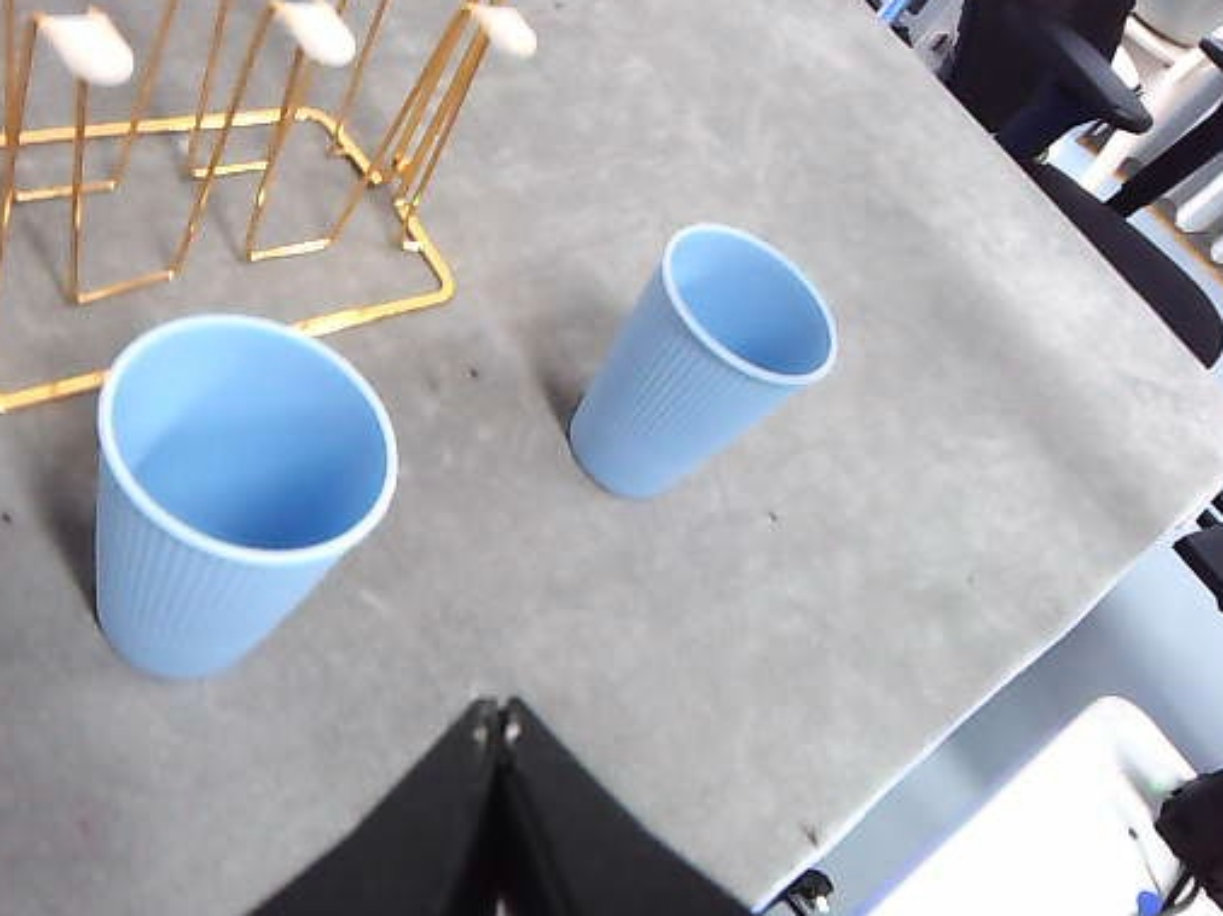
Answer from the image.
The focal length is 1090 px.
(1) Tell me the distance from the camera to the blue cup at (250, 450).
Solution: roughly 35.9 centimeters
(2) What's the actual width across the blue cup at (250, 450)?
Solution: roughly 7.8 centimeters
